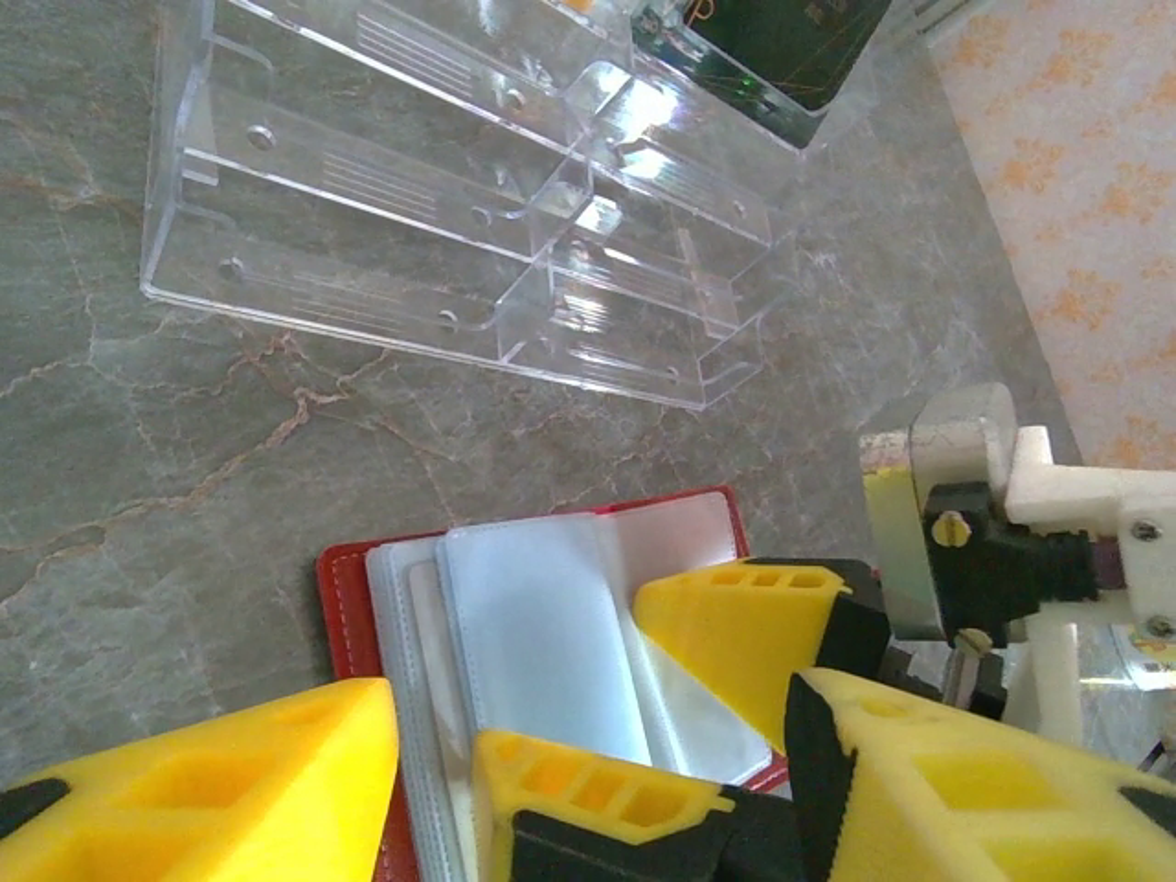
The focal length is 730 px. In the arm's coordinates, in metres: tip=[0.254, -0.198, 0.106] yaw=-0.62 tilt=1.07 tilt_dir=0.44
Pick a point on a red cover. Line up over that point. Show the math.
Red cover: at (340, 568)
Spot straight below the gripper: (306, 734)
Gap right in the image ≈ 0.001 m
Gap up in the image ≈ 0.038 m
Image right, in the arm's axes = (cos(yaw), sin(yaw)) = (cos(-0.62), sin(-0.62)) = (0.814, -0.581)
Image up, in the arm's axes = (-sin(yaw), cos(yaw)) = (0.581, 0.814)
Move = gap right * image right + gap up * image up = 0.001 * (0.814, -0.581) + 0.038 * (0.581, 0.814) = (0.023, 0.030) m
Goal = tip + move = (0.254, -0.198) + (0.023, 0.030) = (0.277, -0.168) m
Length of the move = sqrt(0.023^2 + 0.030^2) = 0.038 m
Lined up already (within 0.02 m)? 0.038 >= 0.02, so no
